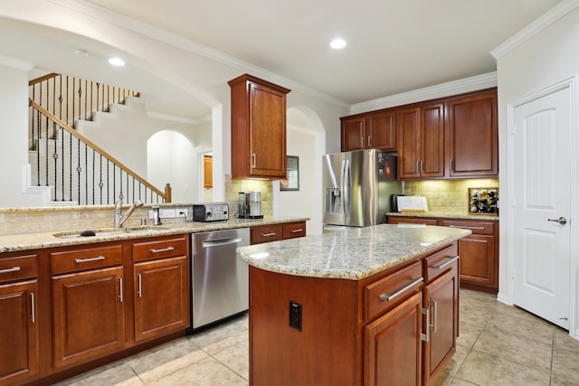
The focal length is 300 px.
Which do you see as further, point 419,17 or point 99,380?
point 419,17

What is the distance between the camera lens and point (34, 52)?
322 centimetres

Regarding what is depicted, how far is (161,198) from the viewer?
595 cm

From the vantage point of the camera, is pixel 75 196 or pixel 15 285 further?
pixel 75 196

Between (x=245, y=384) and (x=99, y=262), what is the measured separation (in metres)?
1.25

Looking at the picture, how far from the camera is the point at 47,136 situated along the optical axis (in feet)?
13.5

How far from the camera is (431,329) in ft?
5.34

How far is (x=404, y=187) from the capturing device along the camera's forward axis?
472 cm

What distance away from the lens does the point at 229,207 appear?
3477mm

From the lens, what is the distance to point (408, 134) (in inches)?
170

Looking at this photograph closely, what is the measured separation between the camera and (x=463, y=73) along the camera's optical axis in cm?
392

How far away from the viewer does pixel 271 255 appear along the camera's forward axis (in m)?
1.38

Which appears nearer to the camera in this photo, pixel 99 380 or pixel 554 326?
pixel 99 380

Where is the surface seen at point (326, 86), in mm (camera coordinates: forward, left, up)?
(4387, -529, 1540)

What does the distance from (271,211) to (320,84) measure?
1.94 metres

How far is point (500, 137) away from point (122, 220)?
3875mm

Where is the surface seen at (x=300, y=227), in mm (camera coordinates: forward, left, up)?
(3521, -131, -398)

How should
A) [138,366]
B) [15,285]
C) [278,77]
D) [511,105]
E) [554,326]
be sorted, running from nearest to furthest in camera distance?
[15,285] → [138,366] → [554,326] → [511,105] → [278,77]

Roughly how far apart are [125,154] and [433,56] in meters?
4.89

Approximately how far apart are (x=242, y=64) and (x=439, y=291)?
310cm

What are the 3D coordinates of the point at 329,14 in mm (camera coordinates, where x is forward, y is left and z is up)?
(2619, -347, 1543)

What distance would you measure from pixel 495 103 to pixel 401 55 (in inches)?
51.4

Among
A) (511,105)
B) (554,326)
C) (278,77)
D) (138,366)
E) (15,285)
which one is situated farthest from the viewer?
(278,77)
